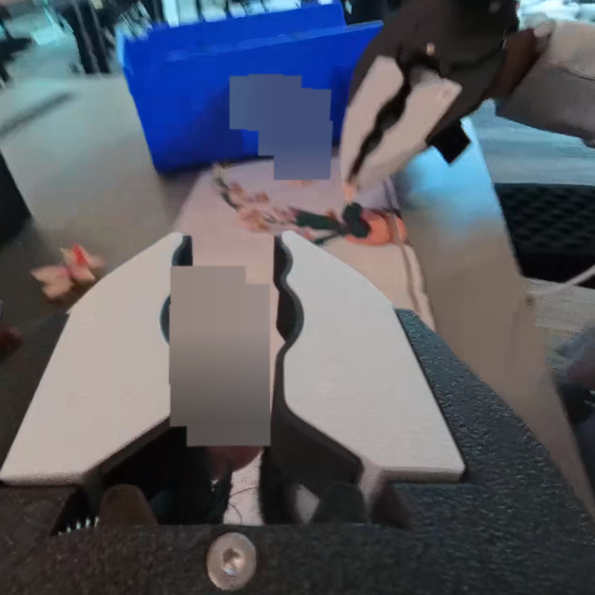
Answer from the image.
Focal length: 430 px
Prompt: Report the point-to-point distance between the spot at pixel (592, 323) and the spot at pixel (54, 344).
1. 0.374 m
2. 0.241 m
Response: 1

Prompt: Find the real distance, not the image one, between the spot at pixel (425, 402) and the spot at pixel (46, 377).
1. 0.068 m
2. 0.111 m
3. 0.041 m
4. 0.025 m
Response: 1

Prompt: What depth does the camera see the spot at pixel (308, 444) at?
1. 0.046 m
2. 0.072 m
Response: 2

Prompt: How far does the camera sit from the spot at pixel (401, 417)?
1. 0.017 m
2. 0.076 m
3. 0.036 m
4. 0.008 m
Response: 2

